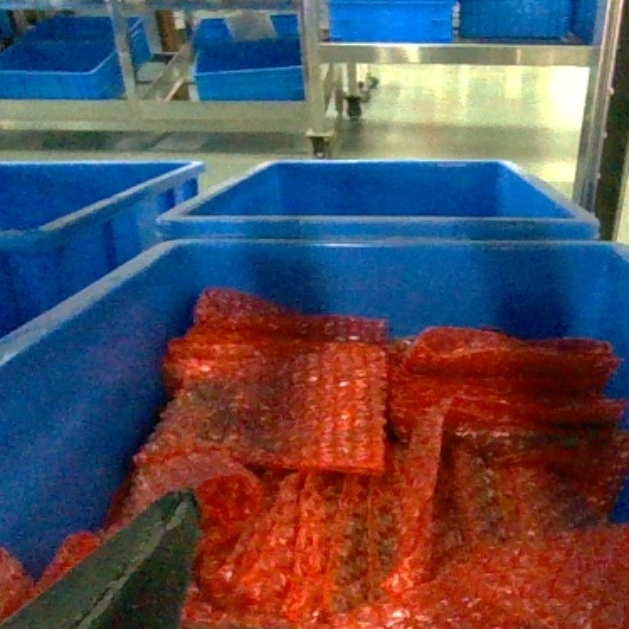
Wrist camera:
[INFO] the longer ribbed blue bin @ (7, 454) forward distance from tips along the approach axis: 14.8 cm
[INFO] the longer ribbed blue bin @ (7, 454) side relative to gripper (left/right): Left
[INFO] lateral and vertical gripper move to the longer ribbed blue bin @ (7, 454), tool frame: Left 17.9 cm and down 11.0 cm
